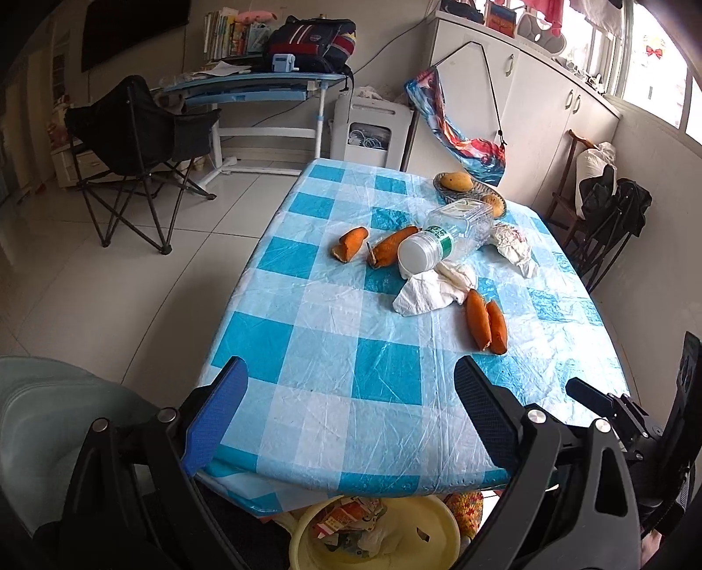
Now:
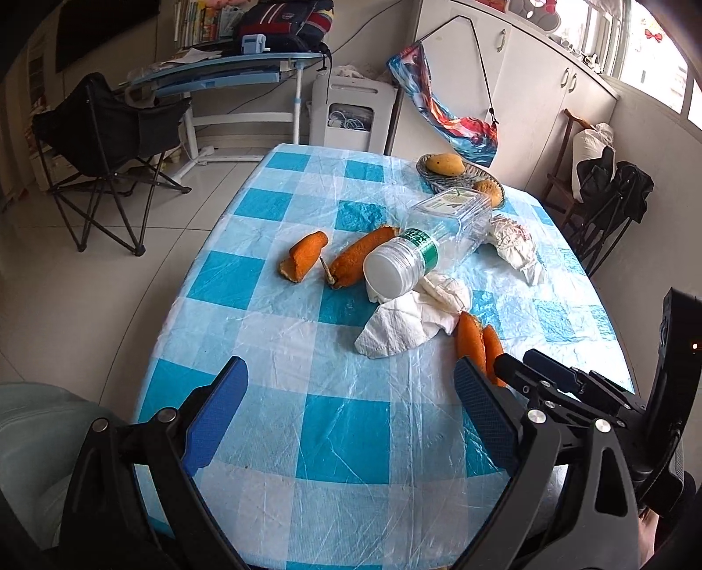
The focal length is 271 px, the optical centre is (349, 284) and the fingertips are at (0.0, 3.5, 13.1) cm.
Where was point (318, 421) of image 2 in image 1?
[367, 357]
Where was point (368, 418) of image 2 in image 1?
[404, 356]
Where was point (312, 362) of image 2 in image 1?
[361, 316]
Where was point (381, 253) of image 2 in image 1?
[412, 240]
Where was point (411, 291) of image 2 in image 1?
[432, 270]
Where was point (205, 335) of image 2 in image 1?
[276, 295]
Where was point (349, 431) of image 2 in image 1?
[391, 365]
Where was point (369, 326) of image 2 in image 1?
[403, 291]
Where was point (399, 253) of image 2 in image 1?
[425, 240]
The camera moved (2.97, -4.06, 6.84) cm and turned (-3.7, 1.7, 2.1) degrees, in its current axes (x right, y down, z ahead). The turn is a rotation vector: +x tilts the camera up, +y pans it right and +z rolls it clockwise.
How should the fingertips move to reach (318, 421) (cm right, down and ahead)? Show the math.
Same point in image 1: (367, 357)
Lens distortion: too large to triangulate
Depth ≈ 15.3 cm
Right of the camera ≈ -1.9 cm
Down from the camera ≈ 8.5 cm
From the fingertips = (right, down, depth) - fingertips = (-1.9, 8.5, 15.3) - (0.0, 3.5, 13.1) = (-1.9, 5.0, 2.2) cm
Between the fingers? no
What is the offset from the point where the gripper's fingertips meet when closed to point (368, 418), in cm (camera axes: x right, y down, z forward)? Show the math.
Same point in image 1: (404, 356)
Lens distortion: too large to triangulate
Depth ≈ 15.8 cm
Right of the camera ≈ 1.2 cm
Down from the camera ≈ 8.6 cm
From the fingertips = (right, down, depth) - fingertips = (1.2, 8.6, 15.8) - (0.0, 3.5, 13.1) = (1.2, 5.1, 2.7) cm
Between the fingers? no
